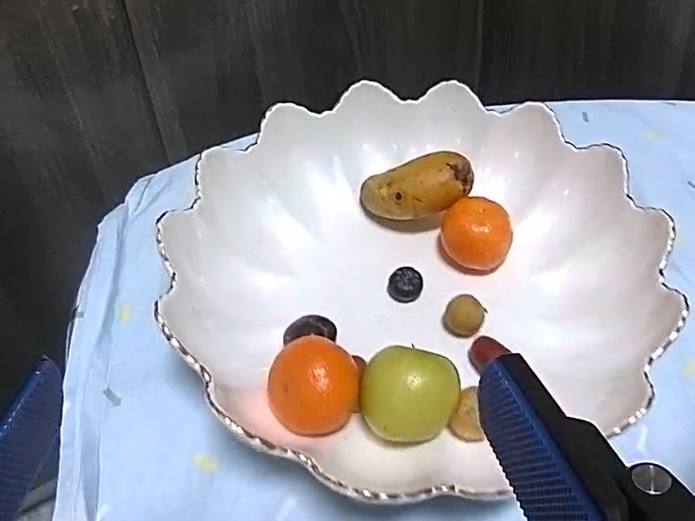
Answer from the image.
Image-space vertical direction needed to move the green fruit at (410, 394) onto the blueberry: up or down?
up

How do I get the blueberry at (405, 285) to the location of the tangerine at (476, 233)? Answer in camera directions: left/right, up/down, forward/back. [inches]
right by 1.6 inches / up by 1.2 inches / back by 0.2 inches

I need to know whether the small mango is narrow enough for fingers that open to 2 inches. Is it?
yes

Should the small mango go down or up in the frame in order to reach the small tan longan-like fruit at (464, 316)?
down

